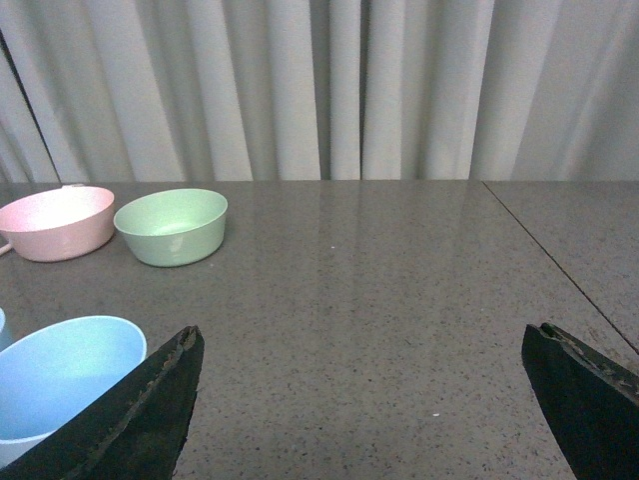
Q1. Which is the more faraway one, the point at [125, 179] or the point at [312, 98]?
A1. point at [125, 179]

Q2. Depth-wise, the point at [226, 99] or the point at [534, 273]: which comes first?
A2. point at [534, 273]

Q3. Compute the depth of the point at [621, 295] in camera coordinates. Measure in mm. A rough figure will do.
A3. 367

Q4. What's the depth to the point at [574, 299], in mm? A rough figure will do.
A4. 363

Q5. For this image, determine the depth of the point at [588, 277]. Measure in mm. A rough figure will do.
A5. 393

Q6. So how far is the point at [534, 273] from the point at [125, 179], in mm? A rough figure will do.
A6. 622

